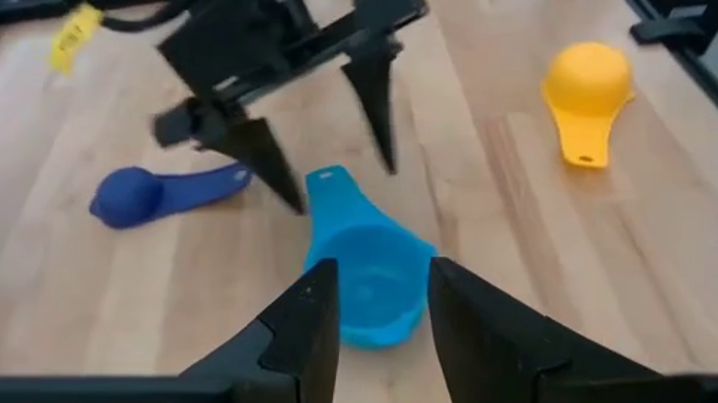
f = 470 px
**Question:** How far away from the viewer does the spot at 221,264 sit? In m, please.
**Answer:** Approximately 0.318 meters.

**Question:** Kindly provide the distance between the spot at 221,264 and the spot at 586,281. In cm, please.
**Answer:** Approximately 23.6 centimeters.

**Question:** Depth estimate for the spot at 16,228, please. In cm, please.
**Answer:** Approximately 35.5 centimeters.

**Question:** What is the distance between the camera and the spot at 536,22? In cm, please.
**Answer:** Approximately 46.5 centimeters.

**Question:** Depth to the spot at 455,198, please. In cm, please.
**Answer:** Approximately 33.6 centimeters.

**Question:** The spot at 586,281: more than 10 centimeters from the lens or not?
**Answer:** Yes.

